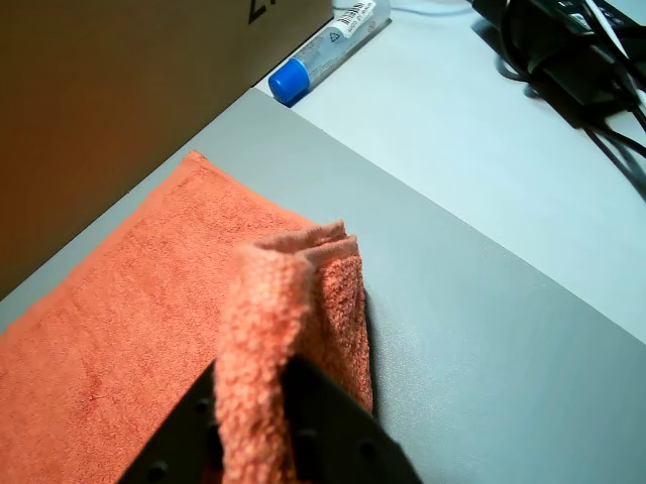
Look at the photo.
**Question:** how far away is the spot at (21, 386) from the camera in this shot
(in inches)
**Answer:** Approx. 10.1 inches

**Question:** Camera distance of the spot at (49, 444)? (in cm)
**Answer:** Approx. 23.4 centimeters

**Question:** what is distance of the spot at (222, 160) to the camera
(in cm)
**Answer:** Approx. 30.1 centimeters

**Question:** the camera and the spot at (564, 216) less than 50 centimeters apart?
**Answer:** Yes

